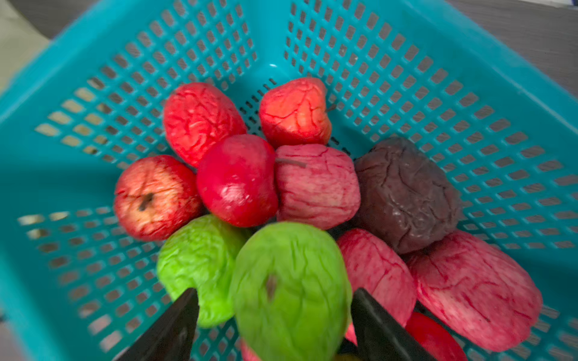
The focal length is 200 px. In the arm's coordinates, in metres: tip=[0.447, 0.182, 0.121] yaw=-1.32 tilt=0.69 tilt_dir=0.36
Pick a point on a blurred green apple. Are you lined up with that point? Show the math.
Blurred green apple: pixel (290, 290)
Spot straight below the gripper: (281, 297)
Gap right in the image ≈ 0.005 m
Gap up in the image ≈ 0.007 m
Image right, in the arm's axes = (cos(yaw), sin(yaw)) = (cos(-1.32), sin(-1.32)) = (0.248, -0.969)
Image up, in the arm's axes = (-sin(yaw), cos(yaw)) = (0.969, 0.248)
Move = gap right × image right + gap up × image up = 0.005 × (0.248, -0.969) + 0.007 × (0.969, 0.248) = (0.008, -0.003) m
New position = tip + move = (0.447, 0.182) + (0.008, -0.003) = (0.455, 0.179) m
Distance to move = √(0.008² + (-0.003)²) = 0.009 m
Lined up (within 0.02 m)? 0.009 < 0.02, so yes
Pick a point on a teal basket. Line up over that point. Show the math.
Teal basket: pixel (469, 94)
Spot straight below the gripper: (281, 297)
Gap right in the image ≈ 0.105 m
Gap up in the image ≈ 0.101 m
Image right, in the arm's axes = (cos(yaw), sin(yaw)) = (cos(-1.32), sin(-1.32)) = (0.248, -0.969)
Image up, in the arm's axes = (-sin(yaw), cos(yaw)) = (0.969, 0.248)
Move = gap right × image right + gap up × image up = 0.105 × (0.248, -0.969) + 0.101 × (0.969, 0.248) = (0.124, -0.077) m
New position = tip + move = (0.447, 0.182) + (0.124, -0.077) = (0.571, 0.105) m
Distance to move = √(0.124² + (-0.077)²) = 0.146 m
Lined up to begin with (within 0.02 m)? 0.146 ≥ 0.02, so no
